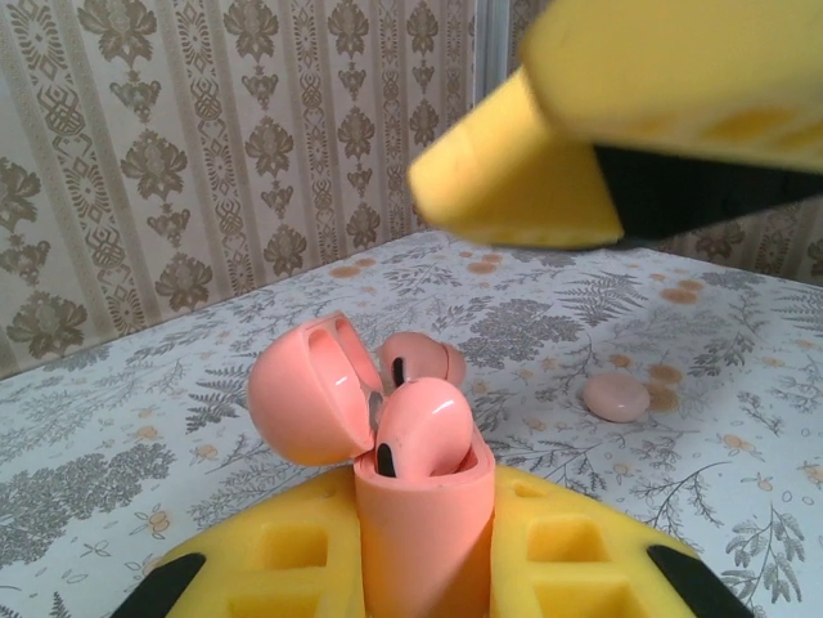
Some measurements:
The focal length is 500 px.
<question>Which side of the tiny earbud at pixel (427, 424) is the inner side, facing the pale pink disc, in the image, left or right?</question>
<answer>right</answer>
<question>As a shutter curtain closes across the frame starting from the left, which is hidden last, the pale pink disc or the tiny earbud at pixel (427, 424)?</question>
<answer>the pale pink disc</answer>
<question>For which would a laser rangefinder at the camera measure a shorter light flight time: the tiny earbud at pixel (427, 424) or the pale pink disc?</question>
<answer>the tiny earbud</answer>
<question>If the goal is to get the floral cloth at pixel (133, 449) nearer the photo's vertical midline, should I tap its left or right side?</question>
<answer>left</answer>
